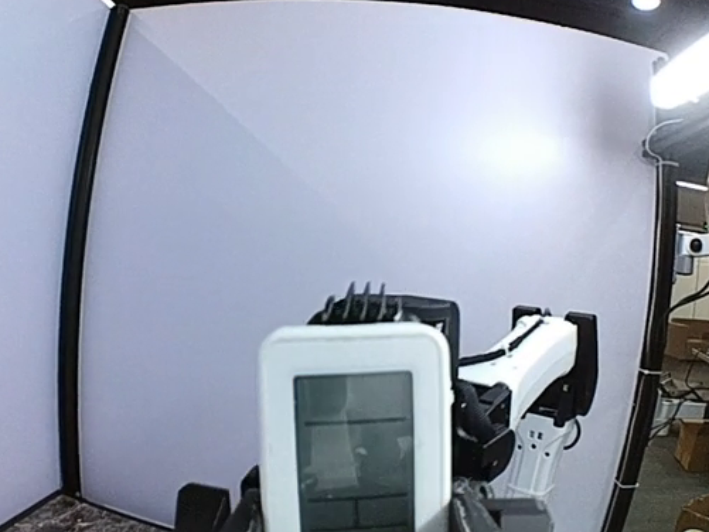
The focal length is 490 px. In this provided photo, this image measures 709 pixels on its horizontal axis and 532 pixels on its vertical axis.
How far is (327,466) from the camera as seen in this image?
3.21 inches

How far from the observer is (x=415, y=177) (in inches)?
29.37

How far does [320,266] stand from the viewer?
0.763m

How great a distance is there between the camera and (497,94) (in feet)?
2.397

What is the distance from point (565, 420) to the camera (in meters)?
0.471

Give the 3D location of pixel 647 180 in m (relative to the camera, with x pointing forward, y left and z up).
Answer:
(0.705, -0.492, 0.140)

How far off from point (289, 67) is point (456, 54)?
11.01 inches

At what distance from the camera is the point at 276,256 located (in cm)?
77.0

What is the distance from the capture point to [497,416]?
30.5cm

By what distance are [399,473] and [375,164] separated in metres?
0.698

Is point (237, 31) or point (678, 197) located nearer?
point (678, 197)

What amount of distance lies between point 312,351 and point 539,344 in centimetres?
37.8

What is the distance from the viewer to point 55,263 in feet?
2.512

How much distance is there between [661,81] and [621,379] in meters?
0.477

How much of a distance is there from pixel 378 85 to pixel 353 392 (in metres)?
0.738

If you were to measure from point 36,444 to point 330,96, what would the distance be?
2.650ft

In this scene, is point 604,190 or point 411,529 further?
point 604,190

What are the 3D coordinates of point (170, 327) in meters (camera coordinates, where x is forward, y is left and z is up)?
(0.791, 0.316, -0.107)

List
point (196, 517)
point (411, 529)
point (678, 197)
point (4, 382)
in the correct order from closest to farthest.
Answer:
point (411, 529) → point (196, 517) → point (4, 382) → point (678, 197)

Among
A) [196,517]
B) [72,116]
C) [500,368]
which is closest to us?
[196,517]

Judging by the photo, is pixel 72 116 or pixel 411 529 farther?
pixel 72 116

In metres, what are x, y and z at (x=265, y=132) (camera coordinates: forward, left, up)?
(0.771, 0.147, 0.220)

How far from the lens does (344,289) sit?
2.487 feet
